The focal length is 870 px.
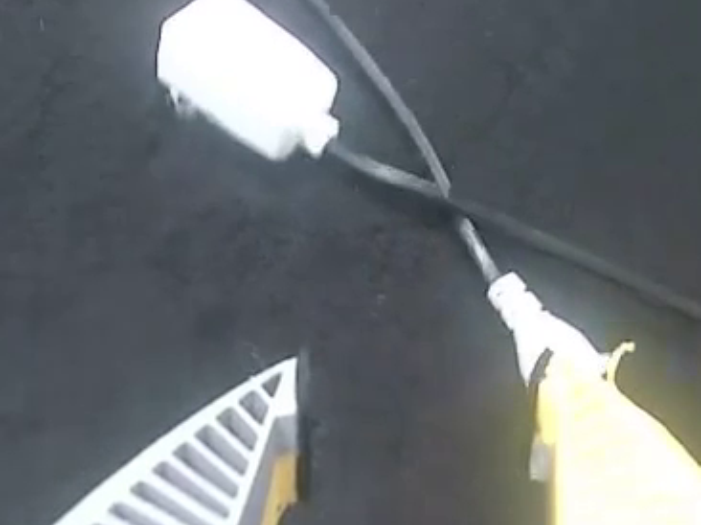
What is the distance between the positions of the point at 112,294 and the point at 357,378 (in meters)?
0.07

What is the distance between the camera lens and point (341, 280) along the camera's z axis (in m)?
0.26

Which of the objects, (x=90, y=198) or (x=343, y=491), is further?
(x=90, y=198)

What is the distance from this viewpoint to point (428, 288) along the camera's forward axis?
26.7cm

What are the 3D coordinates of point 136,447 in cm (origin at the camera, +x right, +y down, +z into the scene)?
(-5.4, 4.7, 22.5)

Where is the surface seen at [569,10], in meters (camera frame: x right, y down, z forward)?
(0.091, -0.104, 0.354)

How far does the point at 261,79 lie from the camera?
0.27m

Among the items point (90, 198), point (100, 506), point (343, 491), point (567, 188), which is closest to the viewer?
point (100, 506)

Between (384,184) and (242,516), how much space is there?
0.20 meters

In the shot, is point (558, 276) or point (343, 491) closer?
point (343, 491)

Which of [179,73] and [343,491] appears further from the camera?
[179,73]

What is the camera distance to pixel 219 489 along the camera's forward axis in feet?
0.33

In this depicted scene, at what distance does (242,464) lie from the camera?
0.11 metres

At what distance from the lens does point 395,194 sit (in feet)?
0.93

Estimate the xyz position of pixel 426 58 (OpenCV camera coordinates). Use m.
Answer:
(0.028, -0.076, 0.322)

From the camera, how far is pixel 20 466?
21.8 centimetres

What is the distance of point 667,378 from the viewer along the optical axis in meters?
0.26

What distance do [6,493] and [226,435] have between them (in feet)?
0.42

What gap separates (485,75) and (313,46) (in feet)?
0.21

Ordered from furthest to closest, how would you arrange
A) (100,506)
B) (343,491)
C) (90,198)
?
(90,198) > (343,491) > (100,506)

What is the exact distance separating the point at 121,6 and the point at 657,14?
218mm

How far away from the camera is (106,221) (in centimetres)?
25.9

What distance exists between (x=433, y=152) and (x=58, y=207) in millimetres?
121
